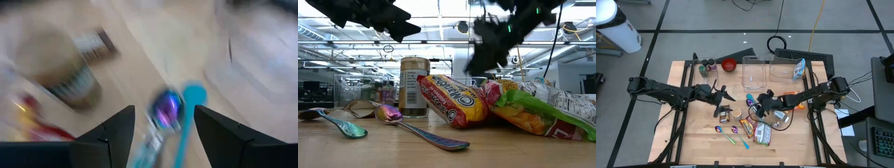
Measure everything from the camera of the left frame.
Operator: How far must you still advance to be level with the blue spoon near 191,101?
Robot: 9.4 cm
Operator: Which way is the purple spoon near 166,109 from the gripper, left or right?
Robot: right
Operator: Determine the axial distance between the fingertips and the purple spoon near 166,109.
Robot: 7.4 cm
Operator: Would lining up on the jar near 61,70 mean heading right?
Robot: no
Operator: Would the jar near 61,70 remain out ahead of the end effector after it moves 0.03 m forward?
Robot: yes
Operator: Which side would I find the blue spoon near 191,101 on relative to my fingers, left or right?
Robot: right
